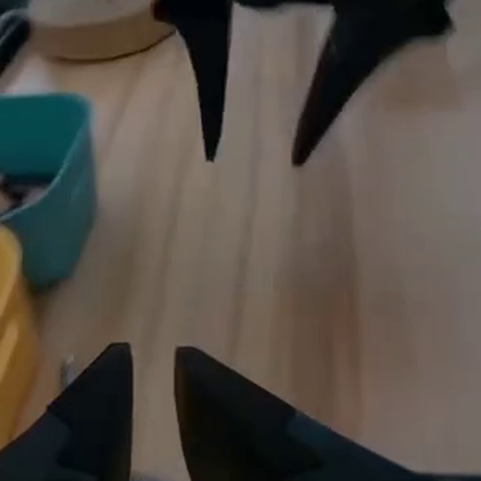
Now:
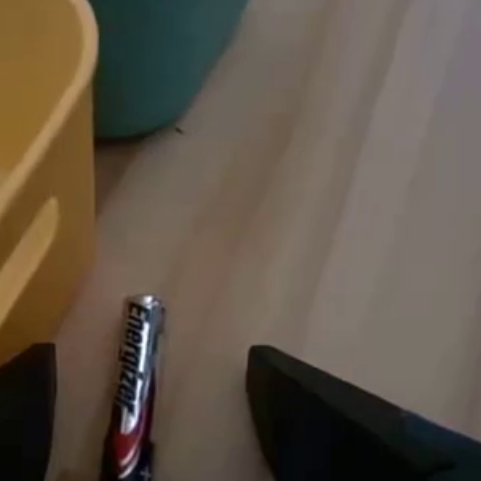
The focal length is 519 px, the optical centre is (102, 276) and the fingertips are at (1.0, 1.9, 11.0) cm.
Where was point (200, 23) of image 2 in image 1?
[69, 223]
